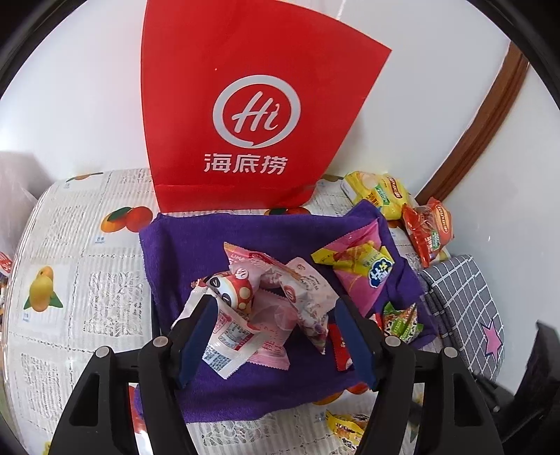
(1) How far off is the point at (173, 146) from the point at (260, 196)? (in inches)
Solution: 5.4 inches or so.
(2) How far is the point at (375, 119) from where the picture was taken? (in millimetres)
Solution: 329 millimetres, roughly.
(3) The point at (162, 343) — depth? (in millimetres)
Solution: 70 millimetres, roughly.
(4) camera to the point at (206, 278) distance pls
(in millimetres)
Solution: I'd estimate 218 millimetres.
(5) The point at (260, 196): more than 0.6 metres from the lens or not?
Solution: No.
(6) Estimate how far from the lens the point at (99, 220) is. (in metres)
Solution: 0.232 metres.
